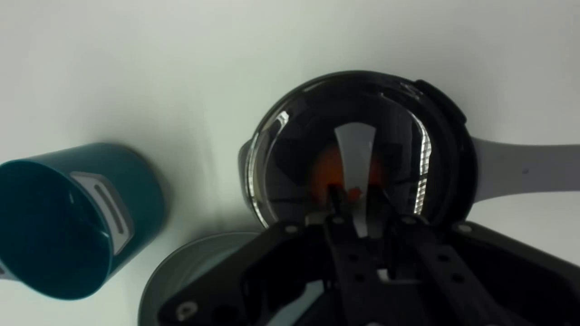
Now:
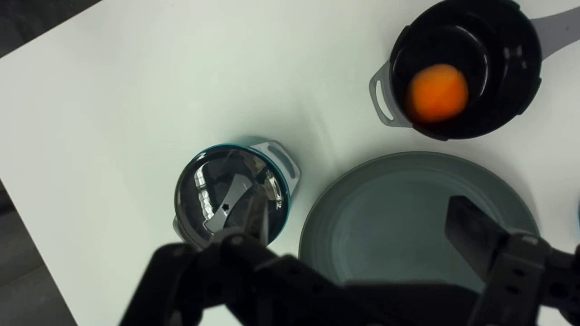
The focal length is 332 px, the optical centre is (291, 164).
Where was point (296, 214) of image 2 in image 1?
[157, 249]
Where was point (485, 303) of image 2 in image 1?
on the gripper
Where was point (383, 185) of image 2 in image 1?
hidden
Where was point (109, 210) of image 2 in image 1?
out of view
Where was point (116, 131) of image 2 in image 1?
out of view
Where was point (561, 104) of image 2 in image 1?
hidden
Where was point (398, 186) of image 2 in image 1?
hidden
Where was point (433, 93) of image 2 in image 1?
hidden
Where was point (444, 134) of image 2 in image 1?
hidden
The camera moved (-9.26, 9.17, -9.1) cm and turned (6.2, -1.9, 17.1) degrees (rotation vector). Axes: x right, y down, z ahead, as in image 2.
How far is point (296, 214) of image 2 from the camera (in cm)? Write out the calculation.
Match in image 1: (157, 249)
Lens distortion: small
Without the rotation = (157, 249) rotated by (-6.2, 1.9, -17.1) degrees = (201, 322)
Parallax in y = 322 − 214 = 108 px
Pixels from centre = 322 − 164 = 158 px
Depth = (focal length × move down − pixels from centre × move ahead) / parallax = (332 × 9.17 − 158 × (-9.1)) / 108 = (3044.44 − (-1437.8)) / 108 = 4482.24 / 108 = 41.5 cm
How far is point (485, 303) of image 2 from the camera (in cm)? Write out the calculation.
Match in image 1: it moves with the camera, so can't triangulate
Estimated depth ≈ 7.7 cm
